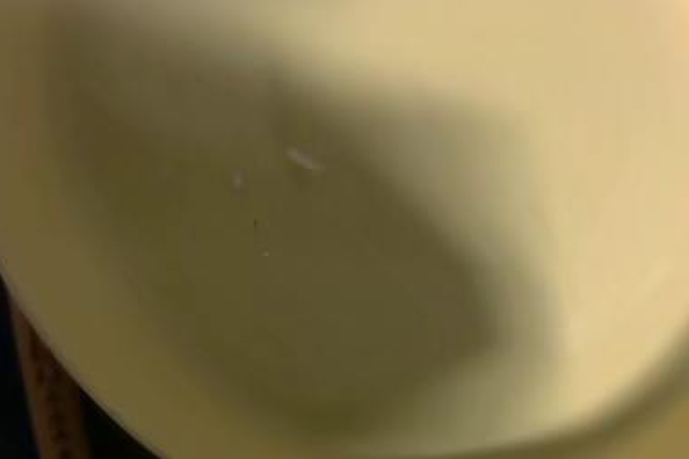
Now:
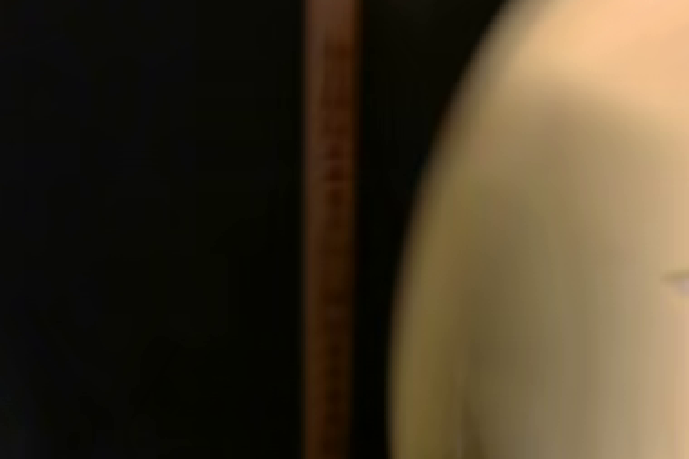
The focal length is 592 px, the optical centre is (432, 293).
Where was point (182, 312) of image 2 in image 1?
out of view
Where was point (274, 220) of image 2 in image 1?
out of view
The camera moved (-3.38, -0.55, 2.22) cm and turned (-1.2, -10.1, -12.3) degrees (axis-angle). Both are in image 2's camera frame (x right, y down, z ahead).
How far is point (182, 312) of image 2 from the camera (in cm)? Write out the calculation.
Same point in image 1: out of view, so can't triangulate
Depth by eye ≈ 8.8 cm
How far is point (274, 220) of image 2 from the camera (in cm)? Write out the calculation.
Same point in image 1: out of view, so can't triangulate
Depth by eye ≈ 9.0 cm
